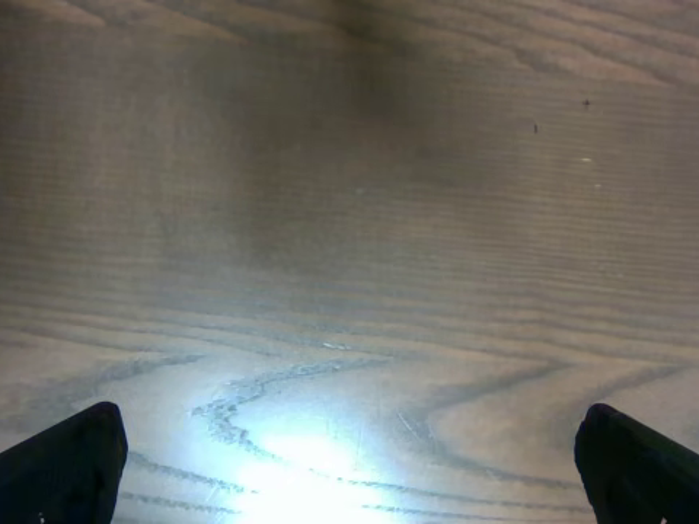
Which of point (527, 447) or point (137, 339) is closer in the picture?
point (137, 339)

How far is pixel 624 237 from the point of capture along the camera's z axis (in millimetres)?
301

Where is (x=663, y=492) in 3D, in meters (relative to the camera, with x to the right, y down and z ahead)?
(0.047, 0.034, 0.069)

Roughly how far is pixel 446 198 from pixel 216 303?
14.9 centimetres

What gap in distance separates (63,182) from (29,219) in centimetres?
2.7

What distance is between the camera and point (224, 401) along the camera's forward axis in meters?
0.27

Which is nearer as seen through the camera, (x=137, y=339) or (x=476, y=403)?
(x=137, y=339)

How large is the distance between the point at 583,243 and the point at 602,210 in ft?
0.08

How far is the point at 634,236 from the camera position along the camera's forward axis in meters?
0.30

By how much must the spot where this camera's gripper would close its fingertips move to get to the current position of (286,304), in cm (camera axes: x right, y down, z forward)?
(-3.6, -0.9, 17.9)

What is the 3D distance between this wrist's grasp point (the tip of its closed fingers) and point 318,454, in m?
0.20

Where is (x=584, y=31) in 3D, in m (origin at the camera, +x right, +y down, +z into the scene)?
(0.149, -0.147, 0.298)

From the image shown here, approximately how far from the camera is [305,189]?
276 millimetres

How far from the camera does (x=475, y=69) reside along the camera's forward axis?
289 millimetres

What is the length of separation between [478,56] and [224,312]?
0.22m

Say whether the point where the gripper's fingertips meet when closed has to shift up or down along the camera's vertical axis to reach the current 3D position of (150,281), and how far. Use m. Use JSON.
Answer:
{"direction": "up", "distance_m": 0.023}

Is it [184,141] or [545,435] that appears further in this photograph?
[545,435]

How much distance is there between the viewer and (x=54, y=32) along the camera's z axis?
259 millimetres

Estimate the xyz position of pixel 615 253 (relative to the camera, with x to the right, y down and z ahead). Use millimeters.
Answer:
(170, -5, 300)

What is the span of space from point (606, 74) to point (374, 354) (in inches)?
9.06

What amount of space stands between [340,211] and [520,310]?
0.417 feet

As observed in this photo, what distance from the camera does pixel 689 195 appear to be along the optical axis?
30.7cm

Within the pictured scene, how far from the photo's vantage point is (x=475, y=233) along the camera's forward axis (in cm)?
28.8

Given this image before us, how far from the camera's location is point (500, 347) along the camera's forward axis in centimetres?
29.0

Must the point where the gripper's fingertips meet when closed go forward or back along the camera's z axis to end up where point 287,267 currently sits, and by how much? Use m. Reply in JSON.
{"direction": "forward", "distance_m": 0.179}
